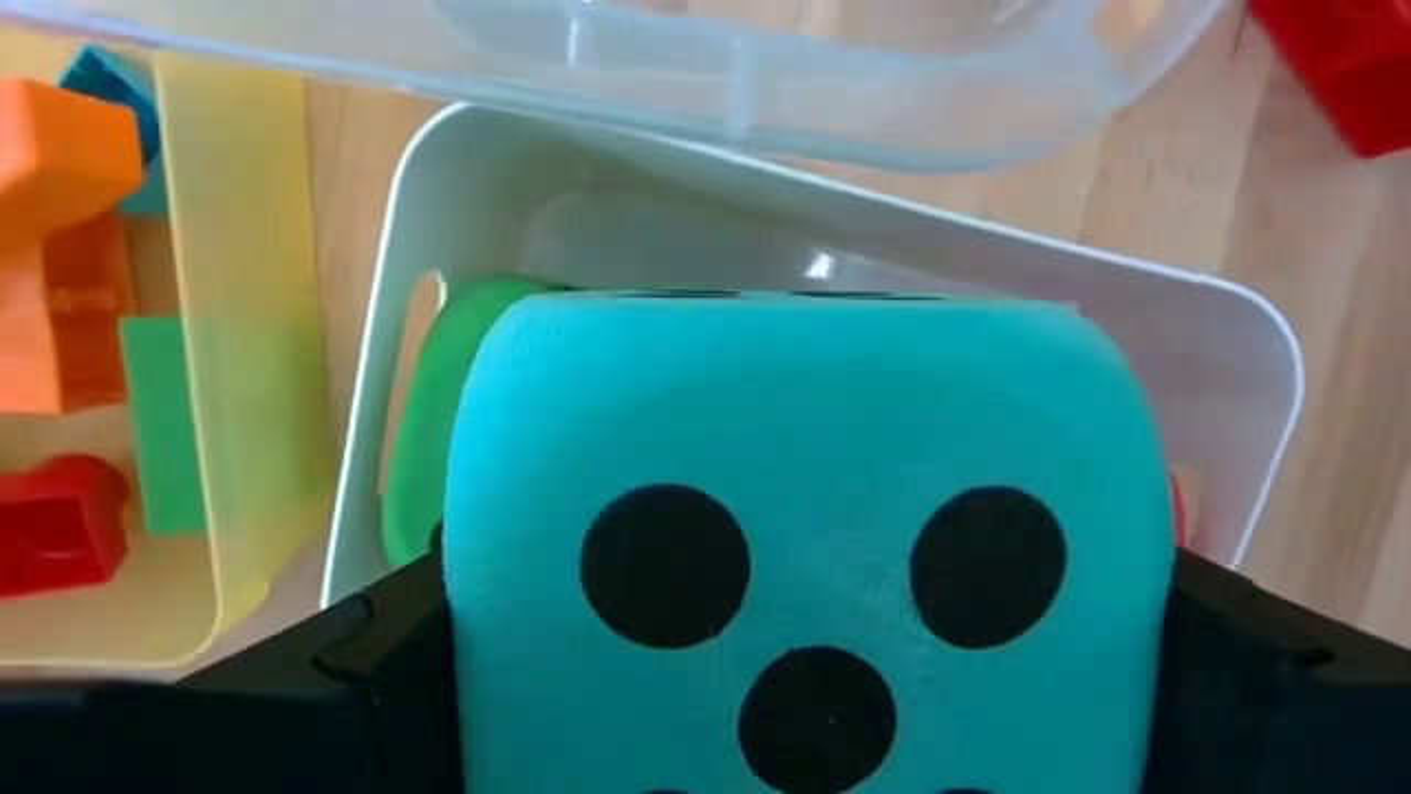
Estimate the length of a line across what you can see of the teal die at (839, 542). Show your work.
Real size ≈ 7.2 cm
Edges: (442, 542), (1173, 542)
Apparent size = 1173 − 442 = 731 px
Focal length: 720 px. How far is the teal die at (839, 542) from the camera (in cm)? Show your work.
Distance from the camera = focal length × real size ÷ apparent size = 720 × 7.2 ÷ 731 = 7.1 cm
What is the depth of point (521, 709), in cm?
6.9
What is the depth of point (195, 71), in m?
0.168
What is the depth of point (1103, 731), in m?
0.072
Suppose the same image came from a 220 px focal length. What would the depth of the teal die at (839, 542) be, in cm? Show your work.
Distance from the camera = focal length × real size ÷ apparent size = 220 × 7.2 ÷ 731 = 2.2 cm
